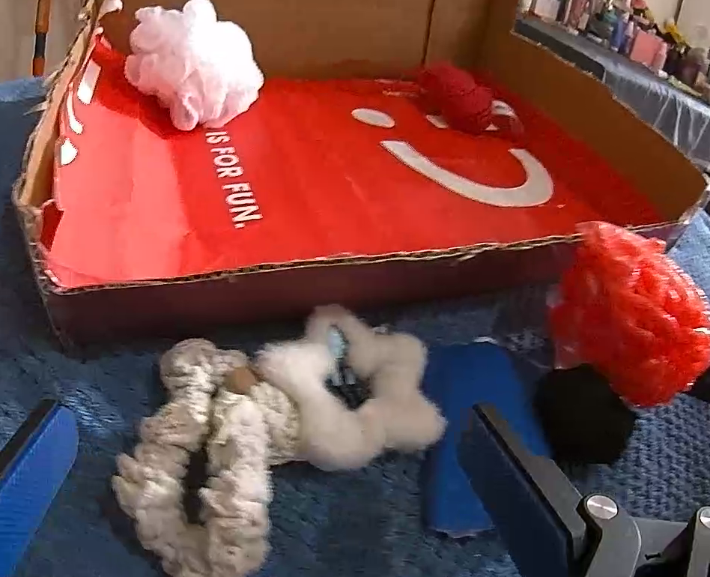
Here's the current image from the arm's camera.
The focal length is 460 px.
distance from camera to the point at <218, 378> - 0.13 meters.
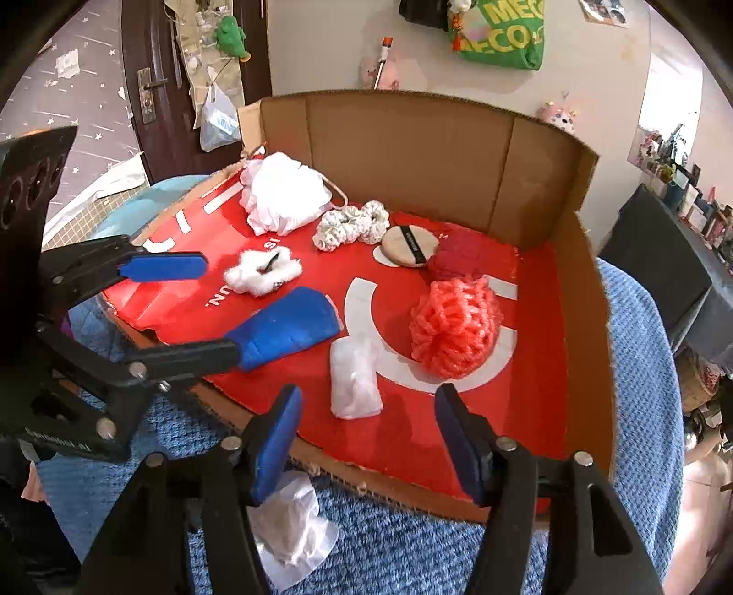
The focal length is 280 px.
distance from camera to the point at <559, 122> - 0.63 meters.
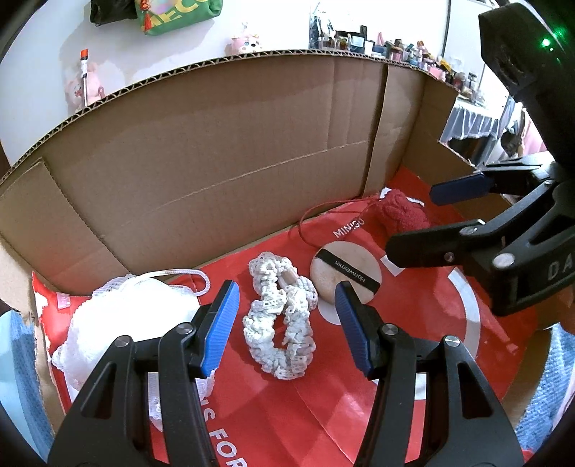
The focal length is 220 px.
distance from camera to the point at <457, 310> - 0.14 meters.
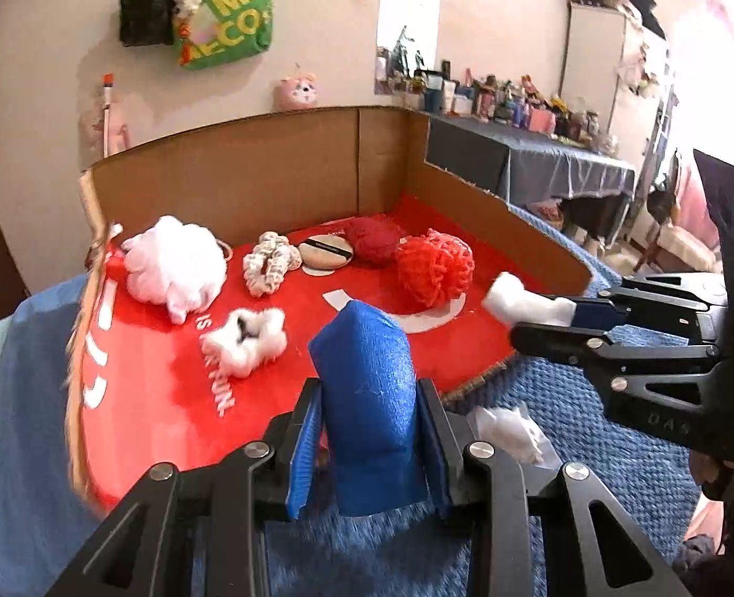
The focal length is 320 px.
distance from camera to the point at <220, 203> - 0.29 meters.
